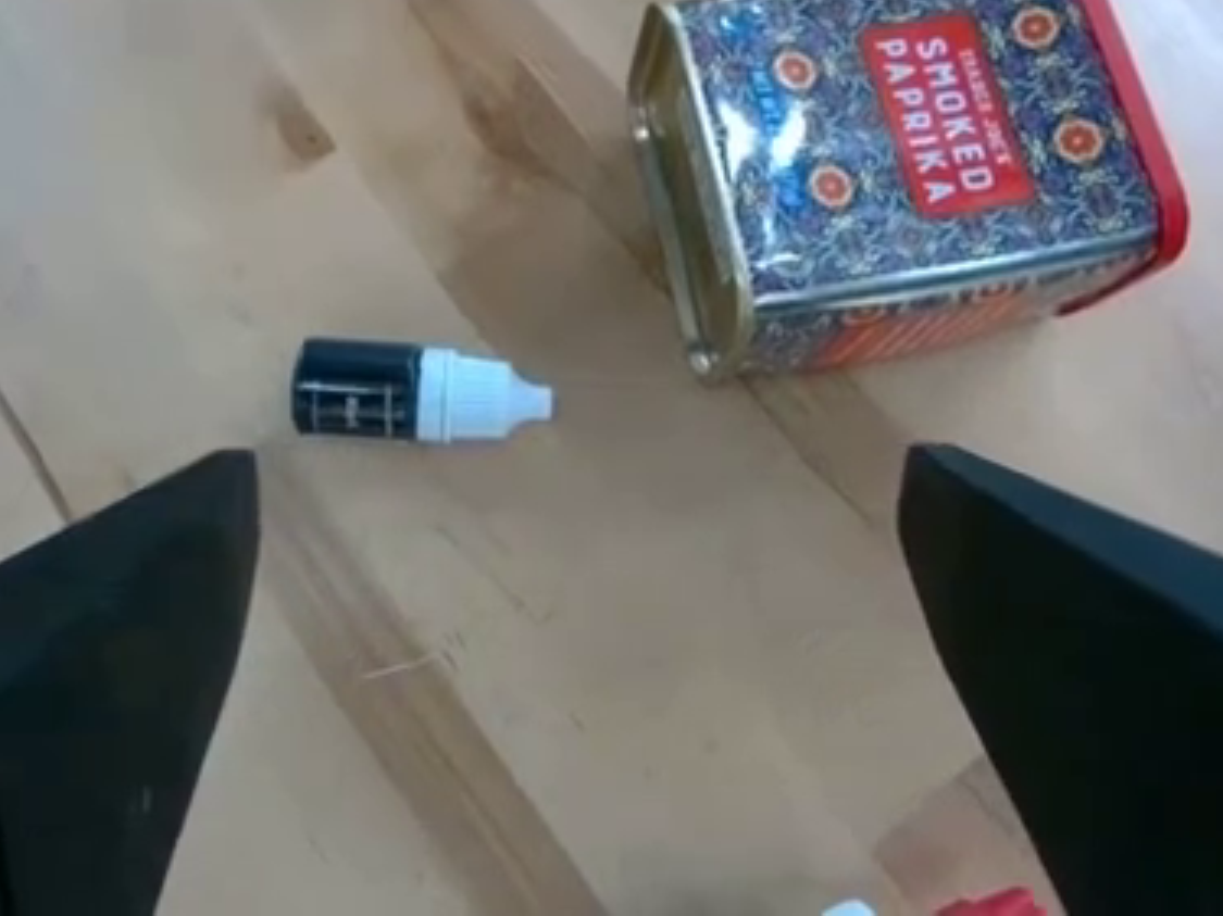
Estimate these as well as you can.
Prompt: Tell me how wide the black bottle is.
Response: 0.018 m

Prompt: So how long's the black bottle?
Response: 0.050 m

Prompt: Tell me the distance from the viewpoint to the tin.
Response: 0.182 m

